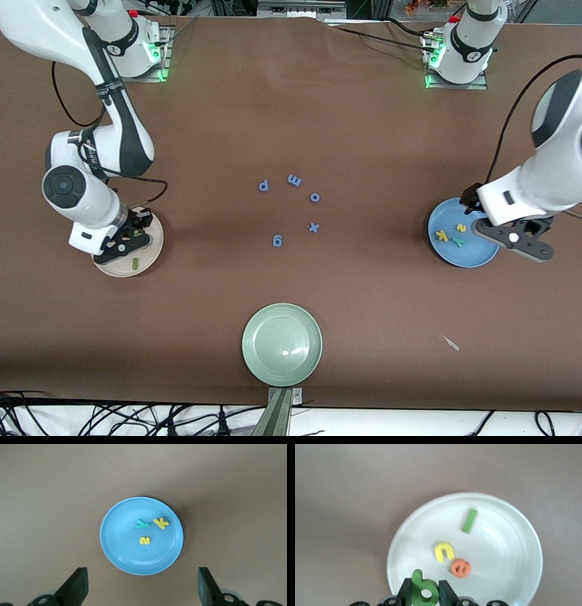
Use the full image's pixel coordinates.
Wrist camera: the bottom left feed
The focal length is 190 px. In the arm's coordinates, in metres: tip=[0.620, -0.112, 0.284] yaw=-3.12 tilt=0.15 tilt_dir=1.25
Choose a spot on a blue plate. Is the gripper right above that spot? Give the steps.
Blue plate: pixel (120, 547)
Spot straight below the gripper: (156, 502)
Gap right in the image ≈ -0.093 m
Gap up in the image ≈ -0.116 m
Image right, in the arm's axes = (cos(yaw), sin(yaw)) = (cos(-3.12), sin(-3.12)) = (-1.000, -0.022)
Image up, in the arm's axes = (-sin(yaw), cos(yaw)) = (0.022, -1.000)
Move = gap right × image right + gap up × image up = -0.093 × (-1.000, -0.022) + (-0.116) × (0.022, -1.000) = (0.090, 0.118) m
Target = tip + move = (0.620, -0.112) + (0.090, 0.118) = (0.710, 0.006) m
Distance to move = √(0.090² + 0.118²) = 0.148 m
Lined up (within 0.02 m)? 0.148 ≥ 0.02, so no
